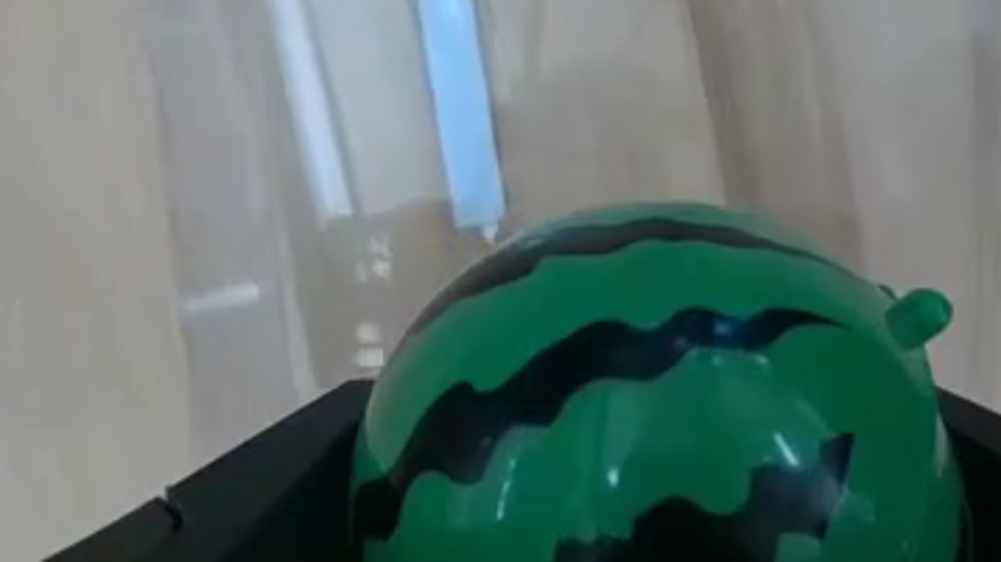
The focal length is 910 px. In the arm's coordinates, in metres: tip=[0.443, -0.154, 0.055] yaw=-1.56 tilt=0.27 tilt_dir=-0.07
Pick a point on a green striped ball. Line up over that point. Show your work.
Green striped ball: pixel (664, 493)
Spot straight below the gripper: (653, 431)
Offset right in the image ≈ -0.004 m
Offset up in the image ≈ 0.007 m, after correcting for the viewing angle (in raw pixels, the point is below the landing spot)
Image right, in the arm's axes = (cos(yaw), sin(yaw)) = (cos(-1.56), sin(-1.56)) = (0.011, -1.000)
Image up, in the arm's axes = (-sin(yaw), cos(yaw)) = (1.000, 0.011)
Move = offset right × image right + offset up × image up = -0.004 × (0.011, -1.000) + 0.007 × (1.000, 0.011) = (0.007, 0.004) m
New position = tip + move = (0.443, -0.154) + (0.007, 0.004) = (0.450, -0.150) m
Distance to move = √(0.007² + 0.004²) = 0.008 m
Lined up already (within 0.02 m)? 0.008 < 0.02, so yes
